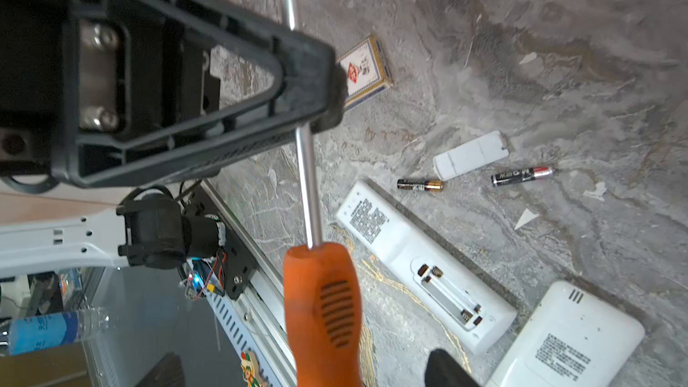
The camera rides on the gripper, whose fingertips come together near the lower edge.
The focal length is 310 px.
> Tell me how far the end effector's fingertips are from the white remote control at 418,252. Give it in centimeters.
That's about 22.6 cm.
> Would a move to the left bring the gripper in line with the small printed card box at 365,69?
no
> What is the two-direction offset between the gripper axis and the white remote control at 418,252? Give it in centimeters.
It's 11.4 cm right and 8.9 cm down.
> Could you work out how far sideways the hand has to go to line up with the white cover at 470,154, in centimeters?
It comes to 16.2 cm right.
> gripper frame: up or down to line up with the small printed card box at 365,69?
The gripper should go up.
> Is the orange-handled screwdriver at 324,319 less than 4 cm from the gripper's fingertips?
yes
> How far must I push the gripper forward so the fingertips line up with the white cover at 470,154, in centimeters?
The white cover at 470,154 is 20.9 cm ahead.
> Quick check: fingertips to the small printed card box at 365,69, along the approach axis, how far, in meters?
It's 0.309 m.
